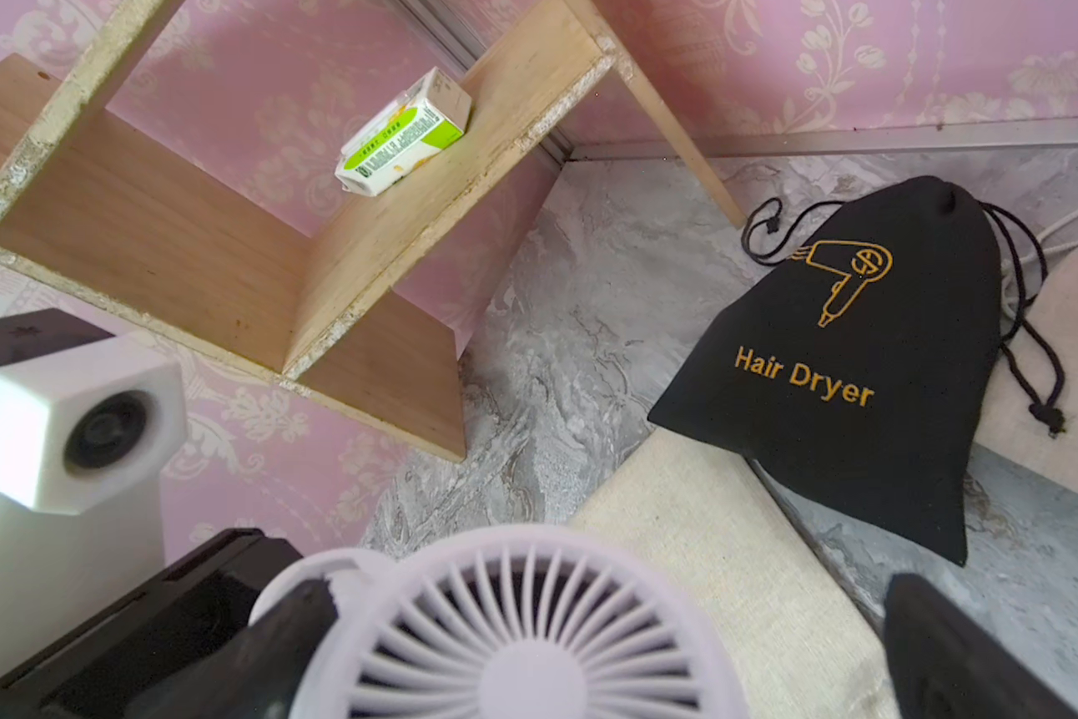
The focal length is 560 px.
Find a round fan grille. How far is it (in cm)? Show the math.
Pixel: (526, 671)
Edges: (312, 662), (727, 662)
Span in pixels = 727 - 312 = 415 px
Actual span ≈ 5.8 cm
Depth = focal length · actual span / span in pixels = 560 · 5.8 / 415 = 7.8 cm
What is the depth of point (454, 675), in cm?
7.9
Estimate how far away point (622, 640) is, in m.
0.083
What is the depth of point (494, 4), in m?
0.649
